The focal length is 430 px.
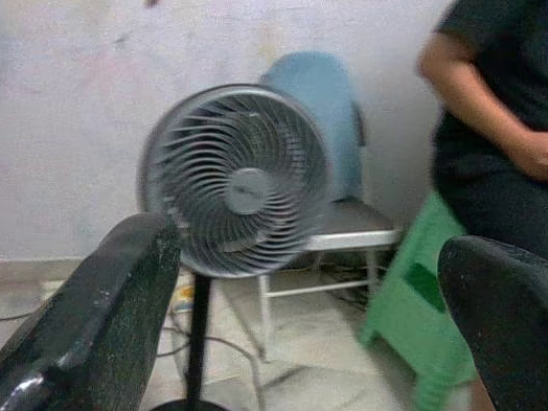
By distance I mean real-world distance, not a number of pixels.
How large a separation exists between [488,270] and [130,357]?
68 mm

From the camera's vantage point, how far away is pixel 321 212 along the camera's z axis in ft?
1.954

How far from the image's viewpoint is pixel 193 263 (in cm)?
54.6

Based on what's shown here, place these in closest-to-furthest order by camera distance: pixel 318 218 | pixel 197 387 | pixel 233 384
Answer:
pixel 318 218 → pixel 197 387 → pixel 233 384

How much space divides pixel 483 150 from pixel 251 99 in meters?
0.616

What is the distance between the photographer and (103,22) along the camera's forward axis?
1077 mm

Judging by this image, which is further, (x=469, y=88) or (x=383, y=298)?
(x=383, y=298)

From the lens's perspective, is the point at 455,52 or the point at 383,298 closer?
the point at 455,52

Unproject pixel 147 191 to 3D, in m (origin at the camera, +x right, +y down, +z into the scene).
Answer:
(-0.146, -0.015, 0.495)

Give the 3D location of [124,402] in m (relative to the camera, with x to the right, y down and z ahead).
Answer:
(-0.025, 0.033, 0.071)

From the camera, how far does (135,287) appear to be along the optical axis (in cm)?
7.1

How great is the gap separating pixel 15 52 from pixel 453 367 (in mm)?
1298

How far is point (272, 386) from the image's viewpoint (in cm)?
105.4

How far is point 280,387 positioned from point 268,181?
2.321ft

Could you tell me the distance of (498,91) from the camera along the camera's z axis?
90.2cm

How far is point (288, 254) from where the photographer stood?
589 mm

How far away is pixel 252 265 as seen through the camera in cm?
57.7

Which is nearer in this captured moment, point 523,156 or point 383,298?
point 523,156

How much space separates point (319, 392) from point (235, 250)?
667mm

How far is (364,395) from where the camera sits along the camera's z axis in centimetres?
108.1

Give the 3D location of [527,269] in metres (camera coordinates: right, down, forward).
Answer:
(0.045, 0.011, 0.073)

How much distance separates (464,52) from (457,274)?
3.042ft

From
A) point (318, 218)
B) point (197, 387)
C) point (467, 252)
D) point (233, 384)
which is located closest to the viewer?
point (467, 252)
